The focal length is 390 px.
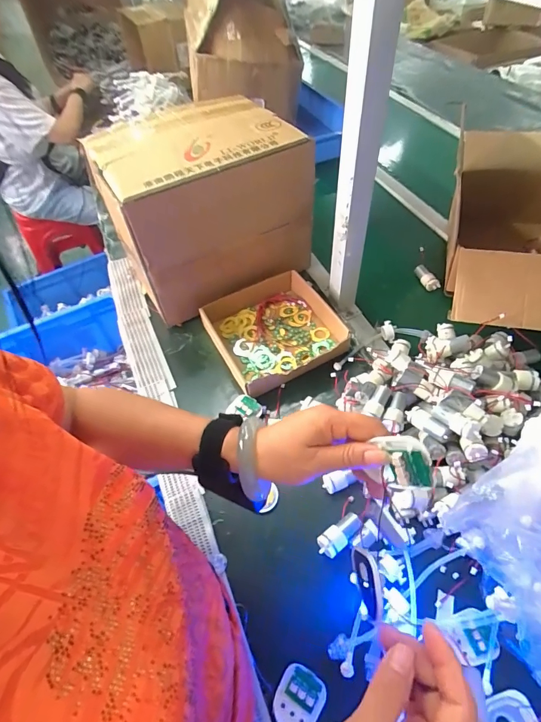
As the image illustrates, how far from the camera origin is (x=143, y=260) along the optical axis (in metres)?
0.646

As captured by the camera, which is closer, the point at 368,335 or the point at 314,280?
the point at 368,335

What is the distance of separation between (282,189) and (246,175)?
71 millimetres

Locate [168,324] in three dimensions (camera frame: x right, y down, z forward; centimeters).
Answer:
(-20.5, -7.3, 77.9)

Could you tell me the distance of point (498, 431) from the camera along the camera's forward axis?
1.766 feet

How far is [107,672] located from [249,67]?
1274 millimetres

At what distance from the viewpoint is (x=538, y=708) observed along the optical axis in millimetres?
408

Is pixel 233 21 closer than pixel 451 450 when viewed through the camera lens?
No

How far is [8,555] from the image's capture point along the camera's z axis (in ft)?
0.667

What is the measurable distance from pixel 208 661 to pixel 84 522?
0.171 meters

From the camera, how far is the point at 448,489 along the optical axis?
51.1 cm

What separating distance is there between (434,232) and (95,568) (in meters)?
0.998

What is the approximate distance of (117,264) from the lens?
2.981 feet

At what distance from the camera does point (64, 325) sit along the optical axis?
92.0 cm

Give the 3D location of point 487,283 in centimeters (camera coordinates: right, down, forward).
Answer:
(37.6, -13.4, 67.2)

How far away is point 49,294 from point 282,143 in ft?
3.669

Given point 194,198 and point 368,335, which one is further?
point 368,335

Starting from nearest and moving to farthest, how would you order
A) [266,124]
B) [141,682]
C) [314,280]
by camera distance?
1. [141,682]
2. [266,124]
3. [314,280]

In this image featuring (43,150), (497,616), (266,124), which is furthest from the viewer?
(43,150)

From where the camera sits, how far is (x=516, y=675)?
427 millimetres

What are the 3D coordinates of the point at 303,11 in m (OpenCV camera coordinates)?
(0.171, -1.806, 2.002)

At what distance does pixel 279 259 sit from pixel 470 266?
14.01 inches

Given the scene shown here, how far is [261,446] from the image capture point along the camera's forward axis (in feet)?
1.057
